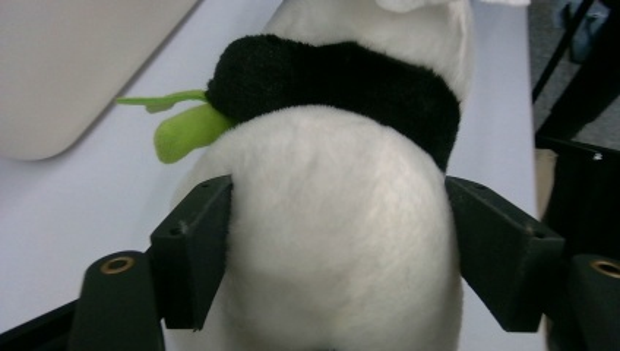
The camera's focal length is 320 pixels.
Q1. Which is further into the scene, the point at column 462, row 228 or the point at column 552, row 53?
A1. The point at column 552, row 53

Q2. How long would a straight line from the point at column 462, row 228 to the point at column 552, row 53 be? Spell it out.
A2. Fifty-seven inches

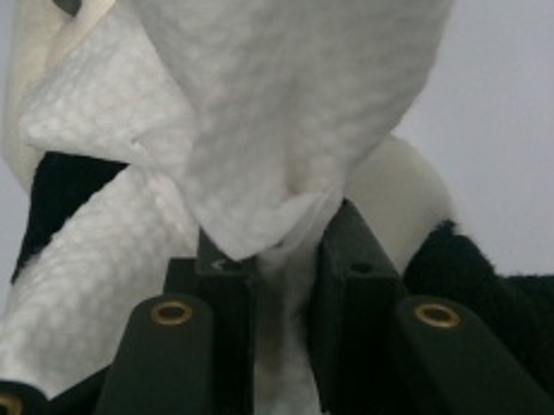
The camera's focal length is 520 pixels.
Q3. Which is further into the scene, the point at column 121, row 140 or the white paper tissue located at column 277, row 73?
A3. The point at column 121, row 140

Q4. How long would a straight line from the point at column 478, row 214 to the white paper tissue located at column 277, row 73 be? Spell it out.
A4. Eight inches

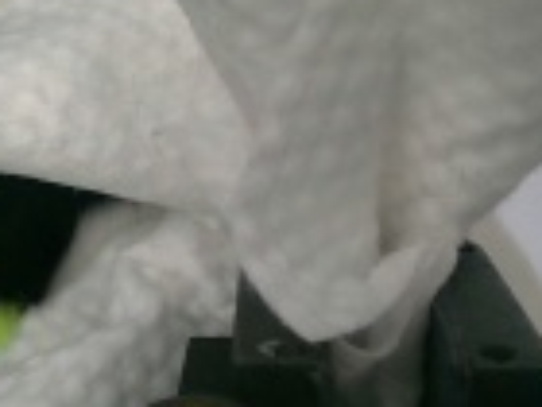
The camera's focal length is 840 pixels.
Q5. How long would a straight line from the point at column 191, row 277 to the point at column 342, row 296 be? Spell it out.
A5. One inch

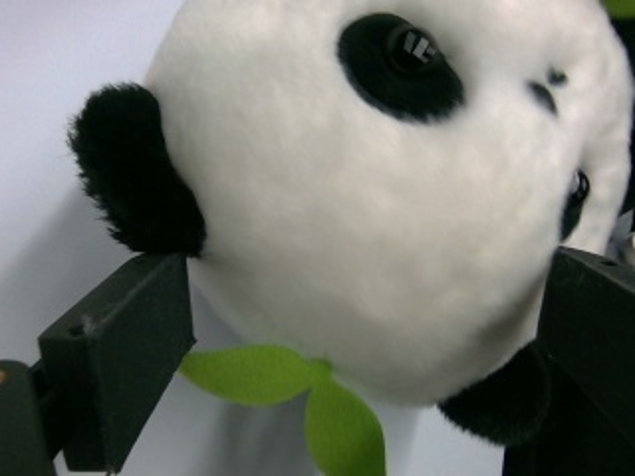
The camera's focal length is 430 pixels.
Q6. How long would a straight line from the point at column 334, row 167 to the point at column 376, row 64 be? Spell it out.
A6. One inch

